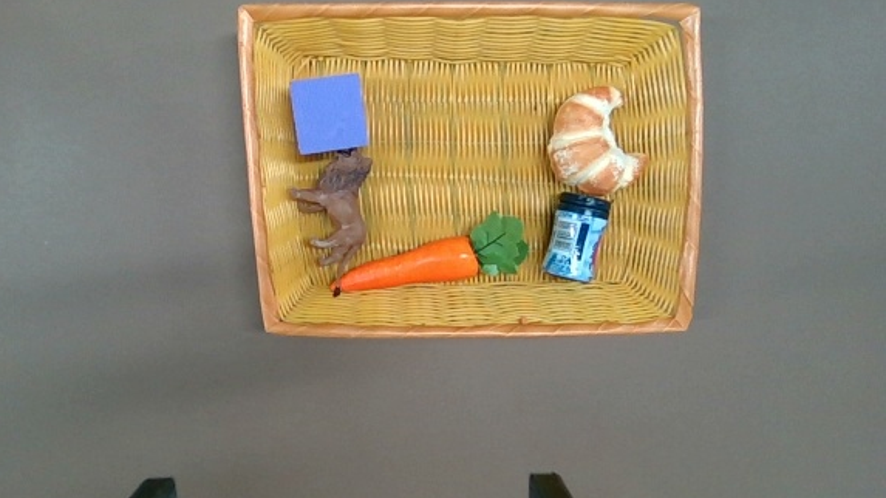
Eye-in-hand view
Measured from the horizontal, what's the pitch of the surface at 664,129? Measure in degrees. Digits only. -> 57
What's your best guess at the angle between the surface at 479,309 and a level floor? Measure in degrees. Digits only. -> 56
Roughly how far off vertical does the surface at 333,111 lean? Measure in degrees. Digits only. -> 87
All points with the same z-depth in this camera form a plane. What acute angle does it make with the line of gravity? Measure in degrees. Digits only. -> 83
